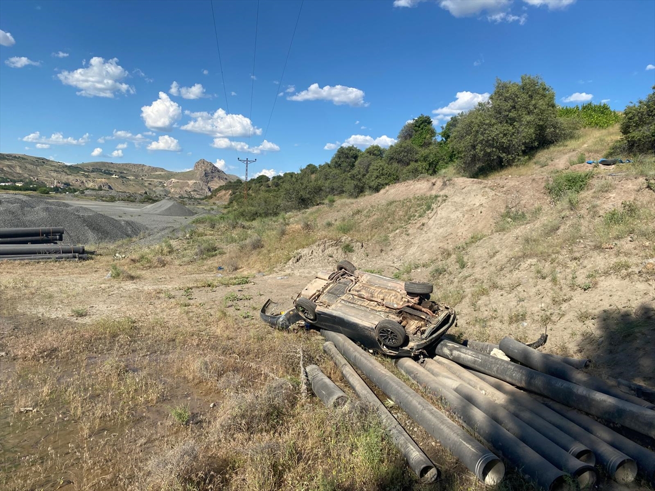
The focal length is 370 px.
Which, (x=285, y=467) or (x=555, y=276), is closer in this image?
(x=285, y=467)

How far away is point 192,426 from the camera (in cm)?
463

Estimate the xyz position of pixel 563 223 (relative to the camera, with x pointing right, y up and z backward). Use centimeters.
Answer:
(628, 59, -983)

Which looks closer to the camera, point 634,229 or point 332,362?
point 332,362

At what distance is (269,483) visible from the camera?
3533mm

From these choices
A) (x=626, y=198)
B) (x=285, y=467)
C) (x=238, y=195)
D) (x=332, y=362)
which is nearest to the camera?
(x=285, y=467)

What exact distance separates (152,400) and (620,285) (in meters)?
8.11

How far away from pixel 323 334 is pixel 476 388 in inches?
129

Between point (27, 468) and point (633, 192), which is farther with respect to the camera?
point (633, 192)

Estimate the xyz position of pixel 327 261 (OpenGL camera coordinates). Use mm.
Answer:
(-11, -643, -15281)

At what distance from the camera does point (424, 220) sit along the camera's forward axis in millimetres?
16547

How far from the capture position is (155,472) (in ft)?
11.6

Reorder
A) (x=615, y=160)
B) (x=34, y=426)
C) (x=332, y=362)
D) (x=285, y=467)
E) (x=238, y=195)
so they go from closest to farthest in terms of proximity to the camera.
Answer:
1. (x=285, y=467)
2. (x=34, y=426)
3. (x=332, y=362)
4. (x=615, y=160)
5. (x=238, y=195)

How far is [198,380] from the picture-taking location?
594 centimetres

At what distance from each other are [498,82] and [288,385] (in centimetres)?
2395

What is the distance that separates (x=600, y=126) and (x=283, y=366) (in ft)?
88.3

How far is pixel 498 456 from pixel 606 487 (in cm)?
88

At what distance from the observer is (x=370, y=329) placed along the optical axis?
6.09 m

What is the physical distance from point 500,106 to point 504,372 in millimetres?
20202

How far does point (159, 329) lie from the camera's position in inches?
323

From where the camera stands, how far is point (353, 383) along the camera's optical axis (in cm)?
541

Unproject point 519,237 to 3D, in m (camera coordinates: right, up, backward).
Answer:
(5.51, 0.24, -10.59)

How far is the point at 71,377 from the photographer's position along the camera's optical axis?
5.99 meters
